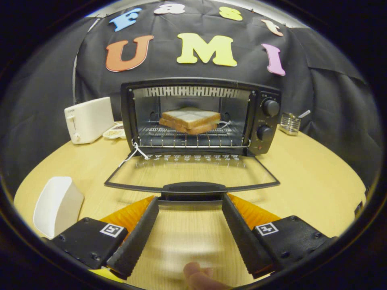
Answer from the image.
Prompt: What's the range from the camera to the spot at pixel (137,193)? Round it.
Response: Estimated at 7 inches.

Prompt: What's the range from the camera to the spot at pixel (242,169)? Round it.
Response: Estimated at 10 inches.

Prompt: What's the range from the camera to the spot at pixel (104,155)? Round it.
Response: Estimated at 11 inches.

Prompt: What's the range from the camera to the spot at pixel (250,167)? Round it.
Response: Estimated at 10 inches.

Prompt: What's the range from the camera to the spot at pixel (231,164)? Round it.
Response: Estimated at 11 inches.

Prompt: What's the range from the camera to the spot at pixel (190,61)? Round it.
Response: Estimated at 23 inches.

